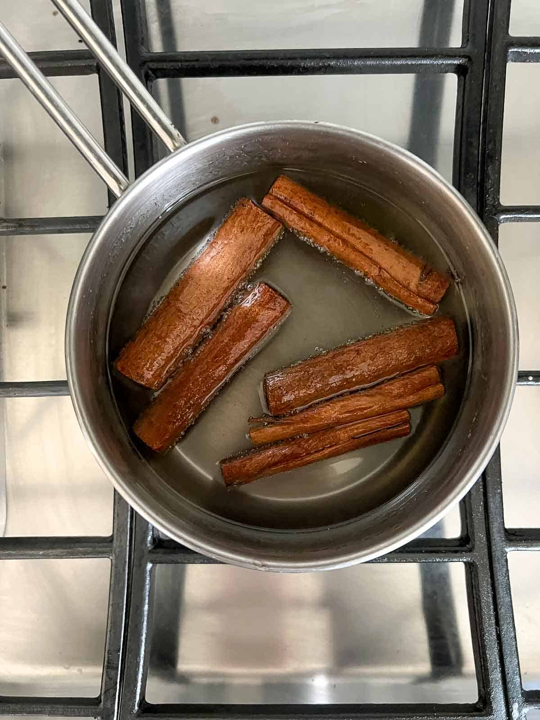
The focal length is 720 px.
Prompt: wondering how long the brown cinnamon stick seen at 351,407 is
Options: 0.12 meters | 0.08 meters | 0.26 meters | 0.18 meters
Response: 0.08 meters

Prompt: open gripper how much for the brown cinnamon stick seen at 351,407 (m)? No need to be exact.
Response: 0.01 meters

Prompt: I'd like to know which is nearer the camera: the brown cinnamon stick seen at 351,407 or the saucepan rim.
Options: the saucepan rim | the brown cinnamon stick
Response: the saucepan rim

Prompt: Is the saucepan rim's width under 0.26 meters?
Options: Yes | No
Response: Yes

